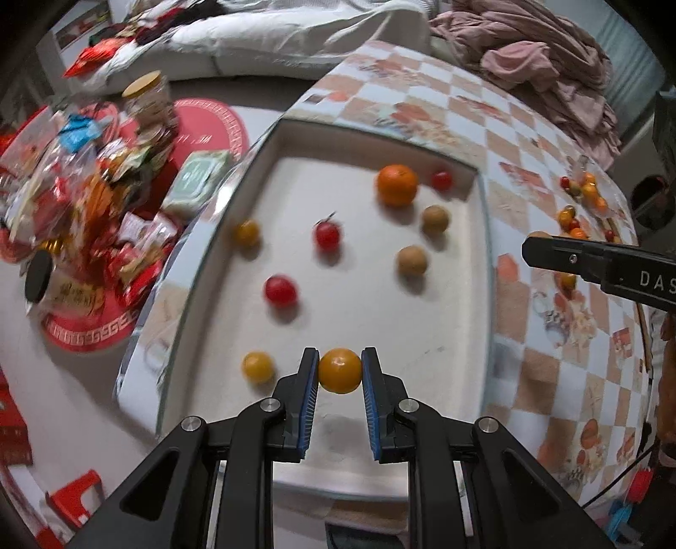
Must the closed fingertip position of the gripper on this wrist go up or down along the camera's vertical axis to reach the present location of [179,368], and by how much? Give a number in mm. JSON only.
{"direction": "down", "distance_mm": 19}

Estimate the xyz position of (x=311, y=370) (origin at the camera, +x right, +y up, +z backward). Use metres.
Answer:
(-0.012, -0.033, -0.100)

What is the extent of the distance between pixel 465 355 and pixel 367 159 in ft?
0.678

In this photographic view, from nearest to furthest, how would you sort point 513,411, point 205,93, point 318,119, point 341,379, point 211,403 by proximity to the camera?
1. point 341,379
2. point 211,403
3. point 513,411
4. point 318,119
5. point 205,93

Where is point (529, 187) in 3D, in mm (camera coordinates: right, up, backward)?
(261, 139, -271)

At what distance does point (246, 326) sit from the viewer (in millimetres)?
177

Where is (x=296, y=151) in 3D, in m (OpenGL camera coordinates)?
(-0.045, 0.140, -0.239)

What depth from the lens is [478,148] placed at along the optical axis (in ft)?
0.924

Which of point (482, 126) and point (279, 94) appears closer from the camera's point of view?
point (482, 126)

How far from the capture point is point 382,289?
0.197 meters

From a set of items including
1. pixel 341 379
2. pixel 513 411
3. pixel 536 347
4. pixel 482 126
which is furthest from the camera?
pixel 482 126

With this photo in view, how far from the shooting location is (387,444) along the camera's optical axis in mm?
62

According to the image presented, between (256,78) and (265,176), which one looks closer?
(265,176)

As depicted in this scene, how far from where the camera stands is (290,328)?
0.180 meters

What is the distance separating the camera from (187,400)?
0.153 m

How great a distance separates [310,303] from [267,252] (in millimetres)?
54

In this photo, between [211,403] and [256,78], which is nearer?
[211,403]

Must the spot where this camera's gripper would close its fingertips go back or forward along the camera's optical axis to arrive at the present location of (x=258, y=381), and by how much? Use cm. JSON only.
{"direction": "forward", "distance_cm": 2.5}

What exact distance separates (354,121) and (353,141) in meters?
0.071

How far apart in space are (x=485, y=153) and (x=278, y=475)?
0.411m

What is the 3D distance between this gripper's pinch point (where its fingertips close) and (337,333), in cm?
5.1

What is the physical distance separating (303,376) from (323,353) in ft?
0.277

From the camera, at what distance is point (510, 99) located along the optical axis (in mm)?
359

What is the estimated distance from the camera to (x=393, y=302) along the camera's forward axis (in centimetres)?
19.4

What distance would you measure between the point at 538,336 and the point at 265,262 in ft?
0.877

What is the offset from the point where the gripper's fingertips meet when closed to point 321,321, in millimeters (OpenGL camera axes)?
(-13, 11, -53)

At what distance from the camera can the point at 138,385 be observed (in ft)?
0.511
